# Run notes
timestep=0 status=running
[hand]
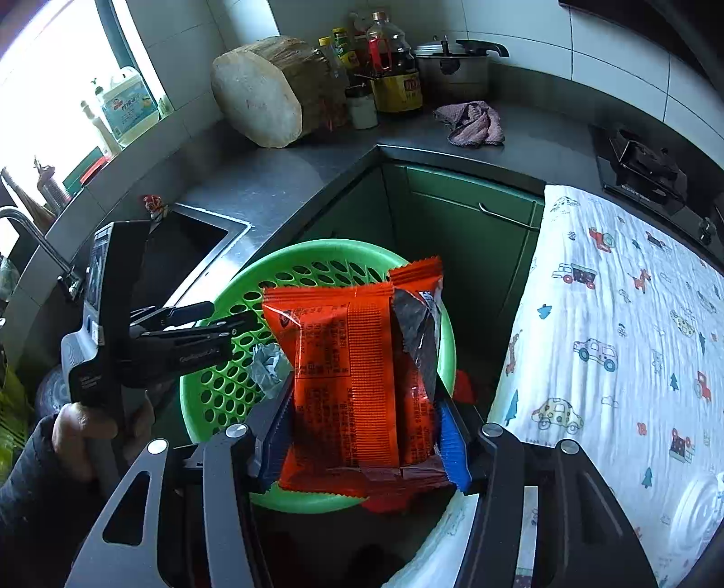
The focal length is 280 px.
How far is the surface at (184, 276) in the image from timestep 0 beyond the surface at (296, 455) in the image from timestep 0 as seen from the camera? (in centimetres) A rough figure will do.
54
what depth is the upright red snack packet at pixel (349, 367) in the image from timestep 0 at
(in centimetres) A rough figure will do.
9
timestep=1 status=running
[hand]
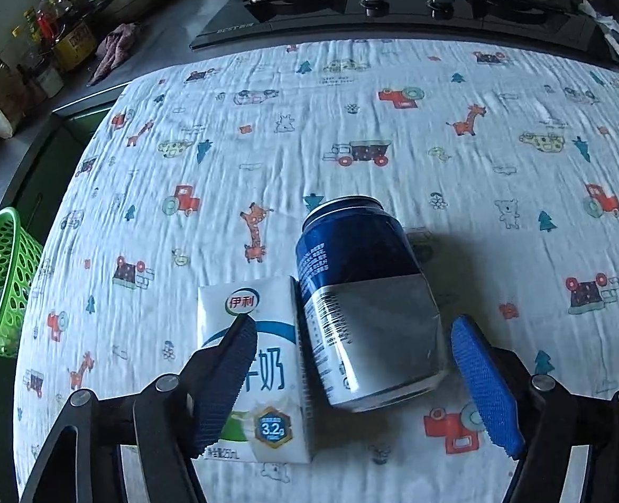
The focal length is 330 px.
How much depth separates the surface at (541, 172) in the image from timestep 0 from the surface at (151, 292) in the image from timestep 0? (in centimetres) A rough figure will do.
22
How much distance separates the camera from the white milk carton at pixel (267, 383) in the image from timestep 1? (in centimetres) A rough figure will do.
16
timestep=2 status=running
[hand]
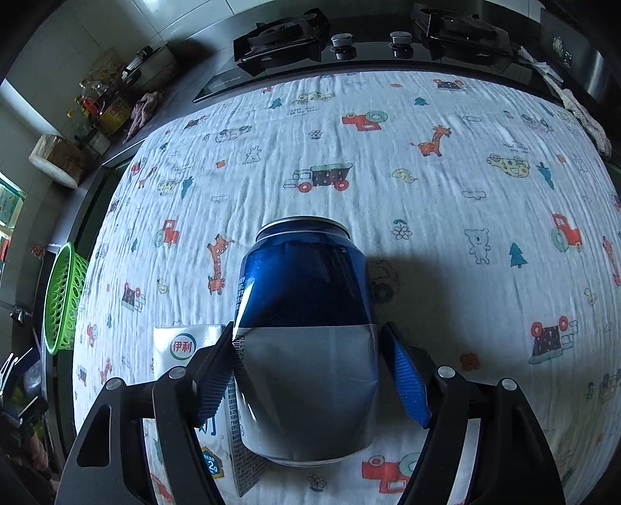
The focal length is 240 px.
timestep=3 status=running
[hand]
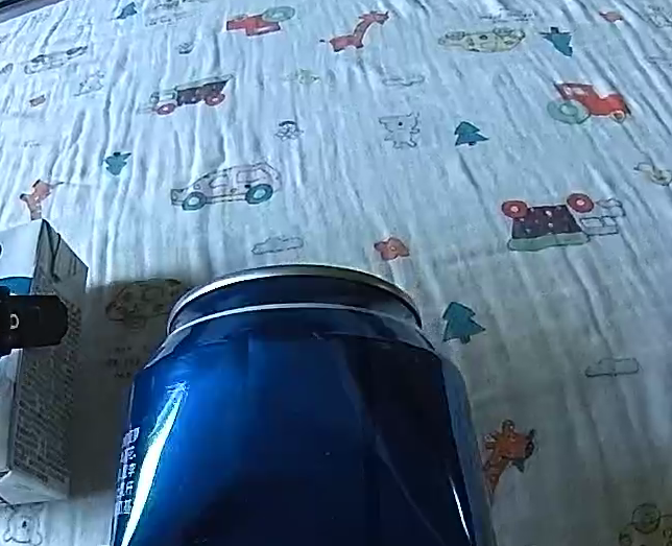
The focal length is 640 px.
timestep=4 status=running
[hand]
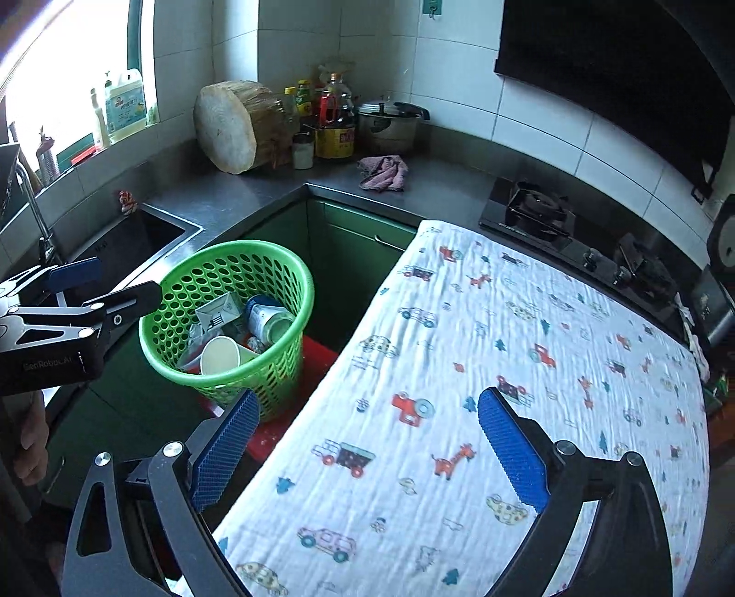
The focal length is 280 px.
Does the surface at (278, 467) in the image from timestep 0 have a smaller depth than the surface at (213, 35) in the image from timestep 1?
yes
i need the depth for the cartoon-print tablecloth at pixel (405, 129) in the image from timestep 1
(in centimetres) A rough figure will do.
26
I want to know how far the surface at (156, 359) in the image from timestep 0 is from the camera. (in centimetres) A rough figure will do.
13
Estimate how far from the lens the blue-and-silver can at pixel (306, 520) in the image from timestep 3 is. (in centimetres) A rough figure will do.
9
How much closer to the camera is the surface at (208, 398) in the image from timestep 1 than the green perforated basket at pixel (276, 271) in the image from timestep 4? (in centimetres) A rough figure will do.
37
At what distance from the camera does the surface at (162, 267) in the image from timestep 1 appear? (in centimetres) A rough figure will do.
26
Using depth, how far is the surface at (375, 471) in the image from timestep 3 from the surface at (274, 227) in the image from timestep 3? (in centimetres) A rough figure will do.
20
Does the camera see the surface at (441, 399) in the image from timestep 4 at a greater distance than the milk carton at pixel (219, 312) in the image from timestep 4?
no
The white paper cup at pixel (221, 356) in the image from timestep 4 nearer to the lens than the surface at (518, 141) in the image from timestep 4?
yes
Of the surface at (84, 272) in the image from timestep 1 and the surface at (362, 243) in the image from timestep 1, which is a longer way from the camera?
surface at (84, 272) in the image from timestep 1
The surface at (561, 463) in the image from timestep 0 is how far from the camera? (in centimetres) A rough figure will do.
5
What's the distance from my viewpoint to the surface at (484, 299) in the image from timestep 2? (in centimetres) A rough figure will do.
12
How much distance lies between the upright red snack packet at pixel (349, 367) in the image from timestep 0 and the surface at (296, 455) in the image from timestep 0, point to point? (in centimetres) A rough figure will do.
4
